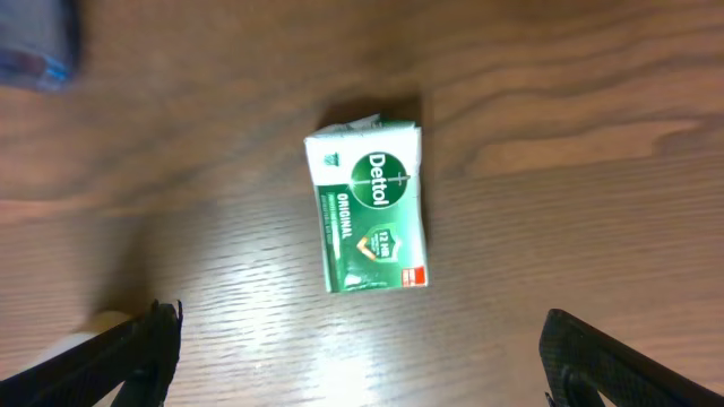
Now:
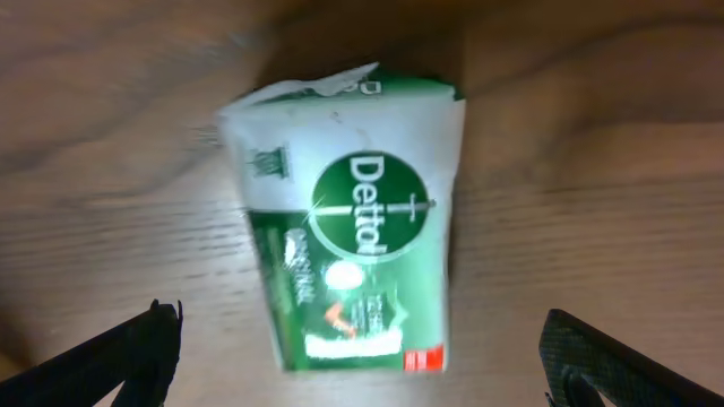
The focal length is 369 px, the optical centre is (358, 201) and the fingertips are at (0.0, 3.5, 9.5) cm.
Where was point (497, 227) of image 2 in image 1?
[449, 204]
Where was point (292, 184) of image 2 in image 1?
[341, 170]
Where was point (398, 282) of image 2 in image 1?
[395, 223]
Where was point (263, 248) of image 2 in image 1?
[324, 206]
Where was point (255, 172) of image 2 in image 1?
[323, 165]
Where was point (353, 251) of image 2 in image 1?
[371, 204]
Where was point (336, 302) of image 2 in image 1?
[363, 237]
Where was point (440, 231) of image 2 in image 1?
[415, 192]
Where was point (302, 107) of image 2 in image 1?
[346, 134]
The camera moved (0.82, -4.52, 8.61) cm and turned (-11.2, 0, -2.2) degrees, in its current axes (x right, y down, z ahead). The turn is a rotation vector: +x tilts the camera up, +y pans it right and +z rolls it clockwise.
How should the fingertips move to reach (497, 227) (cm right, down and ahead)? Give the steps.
Match in image 1: (449, 204)
Lens distortion: small
Without the rotation = (449, 204) rotated by (11.2, 0, 2.2) degrees = (452, 135)
Shift in y = 135 − 227 = -92 px
Pixels from centre = 135 − 201 = -66 px
Depth = (focal length × move down − pixels from centre × move ahead) ÷ shift = (369 × (-4.52) − (-66) × 8.61) ÷ (-92) = (-1667.88 − (-568.26)) ÷ (-92) = -1099.62 ÷ (-92) = 12.0 cm
Right of the camera = (x − centre x) × depth ÷ focal length = (497 − 358) × 12.0 ÷ 369 = 4.5 cm
Down from the camera = (y − centre y) × depth ÷ focal length = (227 − 201) × 12.0 ÷ 369 = 0.8 cm
From the fingertips = (right, down, depth) − fingertips = (4.5, 0.8, 12.0) − (0.0, 3.5, 9.5) = (4.5, -2.7, 2.5) cm
Between the fingers? no
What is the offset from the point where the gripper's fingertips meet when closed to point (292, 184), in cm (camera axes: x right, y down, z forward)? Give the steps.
Match in image 1: (341, 170)
Lens distortion: small
Without the rotation = (341, 170) rotated by (11.2, 0, 2.2) degrees = (343, 95)
Shift in y = 95 − 184 = -89 px
Pixels from centre = 95 − 201 = -106 px
Depth = (focal length × move down − pixels from centre × move ahead) ÷ shift = (369 × (-4.52) − (-106) × 8.61) ÷ (-89) = (-1667.88 − (-912.66)) ÷ (-89) = -755.22 ÷ (-89) = 8.5 cm
Right of the camera = (x − centre x) × depth ÷ focal length = (292 − 358) × 8.5 ÷ 369 = -1.5 cm
Down from the camera = (y − centre y) × depth ÷ focal length = (184 − 201) × 8.5 ÷ 369 = -0.4 cm
From the fingertips = (right, down, depth) − fingertips = (-1.5, -0.4, 8.5) − (0.0, 3.5, 9.5) = (-1.5, -3.9, -1.0) cm
Between the fingers? no
